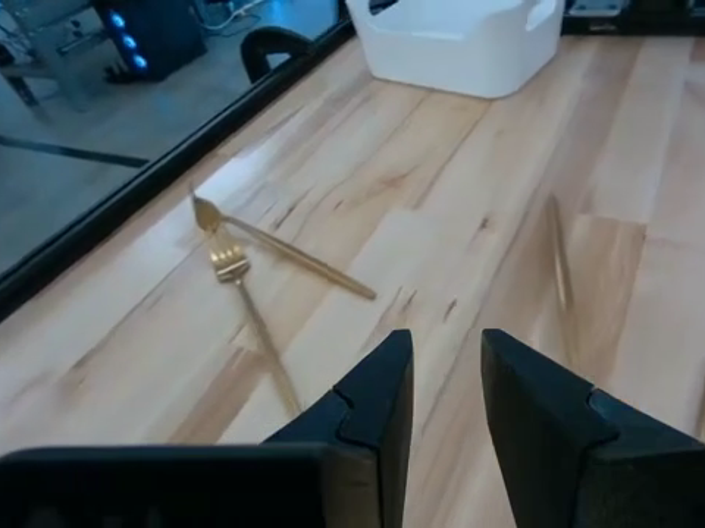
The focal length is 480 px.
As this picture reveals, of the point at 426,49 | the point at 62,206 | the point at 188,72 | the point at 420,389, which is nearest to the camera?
the point at 420,389

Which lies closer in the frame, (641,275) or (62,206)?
(641,275)

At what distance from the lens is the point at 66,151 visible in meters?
2.733

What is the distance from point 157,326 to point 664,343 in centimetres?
31.2

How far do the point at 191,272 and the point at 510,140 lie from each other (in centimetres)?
27.6

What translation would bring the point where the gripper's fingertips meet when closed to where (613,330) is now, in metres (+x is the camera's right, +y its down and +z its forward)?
(0.120, 0.016, 0.136)

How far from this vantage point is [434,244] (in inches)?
12.84

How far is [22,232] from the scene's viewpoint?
2.223 metres

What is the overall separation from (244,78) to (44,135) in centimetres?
119.7

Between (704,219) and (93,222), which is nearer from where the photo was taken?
(704,219)

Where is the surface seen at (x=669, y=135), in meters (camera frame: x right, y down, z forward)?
(0.246, -0.100, 0.345)

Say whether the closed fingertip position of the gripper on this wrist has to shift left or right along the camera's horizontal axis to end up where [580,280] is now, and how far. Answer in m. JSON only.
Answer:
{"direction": "right", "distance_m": 0.115}

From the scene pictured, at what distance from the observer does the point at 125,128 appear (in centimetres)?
277.4

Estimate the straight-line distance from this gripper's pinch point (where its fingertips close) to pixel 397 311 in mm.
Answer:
185

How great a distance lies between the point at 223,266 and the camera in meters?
0.362

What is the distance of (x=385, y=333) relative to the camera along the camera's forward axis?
284 millimetres

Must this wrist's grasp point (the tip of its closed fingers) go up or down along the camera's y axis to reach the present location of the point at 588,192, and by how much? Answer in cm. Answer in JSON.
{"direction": "up", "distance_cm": 7.1}

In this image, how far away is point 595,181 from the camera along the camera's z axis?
12.99 inches

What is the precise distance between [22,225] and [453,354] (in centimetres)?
252.0

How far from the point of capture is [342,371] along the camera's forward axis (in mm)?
272

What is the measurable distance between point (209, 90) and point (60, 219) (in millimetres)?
1134

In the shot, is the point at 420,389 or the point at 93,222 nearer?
the point at 420,389

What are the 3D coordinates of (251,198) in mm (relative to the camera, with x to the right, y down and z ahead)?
(-85, -56, 421)

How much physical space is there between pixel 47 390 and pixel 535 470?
1.098ft

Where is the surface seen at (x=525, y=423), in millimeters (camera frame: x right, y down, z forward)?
(29, 26, 76)

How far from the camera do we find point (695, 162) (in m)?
0.319

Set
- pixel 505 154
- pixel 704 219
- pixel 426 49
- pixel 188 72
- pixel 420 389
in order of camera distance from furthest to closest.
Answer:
pixel 188 72 > pixel 426 49 > pixel 505 154 > pixel 704 219 > pixel 420 389
